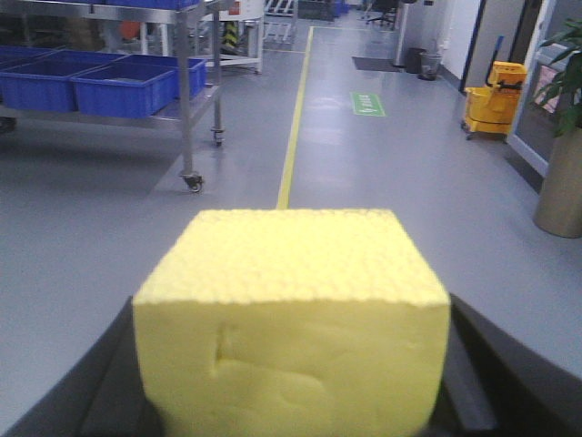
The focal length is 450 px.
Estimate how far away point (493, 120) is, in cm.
311.9
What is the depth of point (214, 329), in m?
0.078
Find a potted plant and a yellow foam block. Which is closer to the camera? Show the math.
Potted plant: at (562, 137), depth ≈ 198.9 cm
Yellow foam block: at (291, 320), depth ≈ 7.8 cm
Compare the depths: 7.8 < 198.9
Closer to the camera: yellow foam block
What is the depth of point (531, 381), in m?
0.077
